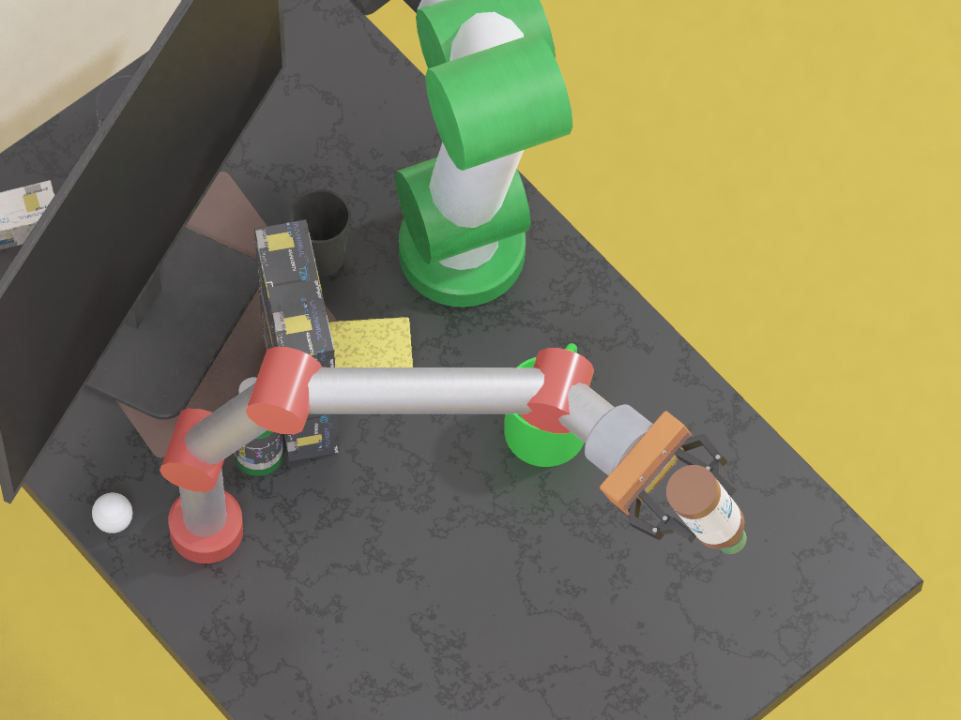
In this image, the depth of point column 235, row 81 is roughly 417 cm.
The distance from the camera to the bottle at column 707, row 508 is 371 cm.
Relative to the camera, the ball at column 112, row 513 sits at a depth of 412 cm.
